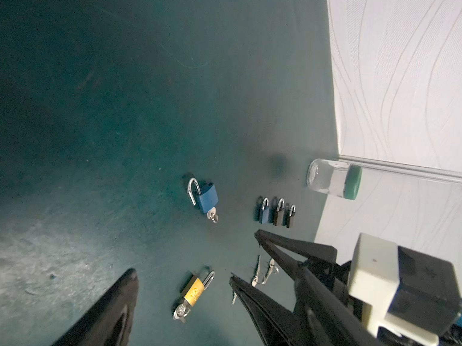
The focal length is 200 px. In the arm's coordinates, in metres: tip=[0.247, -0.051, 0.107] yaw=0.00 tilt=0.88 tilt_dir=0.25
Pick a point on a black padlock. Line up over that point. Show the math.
Black padlock: at (280, 209)
Spot straight below the gripper: (112, 210)
Error right in the image ≈ 0.320 m
Error up in the image ≈ -0.121 m
Image right, in the arm's axes = (cos(yaw), sin(yaw)) = (cos(0.00), sin(0.00)) = (1.000, 0.000)
Image up, in the arm's axes = (-sin(yaw), cos(yaw)) = (0.000, 1.000)
Move = error right × image right + error up × image up = 0.320 × (1.000, 0.000) + (-0.121) × (0.000, 1.000) = (0.320, -0.121) m
New position = tip + move = (0.247, -0.051) + (0.320, -0.121) = (0.567, -0.172) m
Distance to move = √(0.320² + (-0.121)²) = 0.342 m
Lined up to begin with (within 0.02 m)? 0.342 ≥ 0.02, so no
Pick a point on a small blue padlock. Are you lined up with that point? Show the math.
Small blue padlock: at (207, 199)
Spot straight below the gripper: (112, 210)
Error right in the image ≈ 0.097 m
Error up in the image ≈ -0.022 m (measured in the arm's xy plane; from this camera angle, the point appears above the landing spot)
Image right, in the arm's axes = (cos(yaw), sin(yaw)) = (cos(0.00), sin(0.00)) = (1.000, 0.000)
Image up, in the arm's axes = (-sin(yaw), cos(yaw)) = (0.000, 1.000)
Move = error right × image right + error up × image up = 0.097 × (1.000, 0.000) + (-0.022) × (0.000, 1.000) = (0.097, -0.022) m
New position = tip + move = (0.247, -0.051) + (0.097, -0.022) = (0.344, -0.073) m
Distance to move = √(0.097² + (-0.022)²) = 0.099 m
Lined up (within 0.02 m)? 0.099 ≥ 0.02, so no
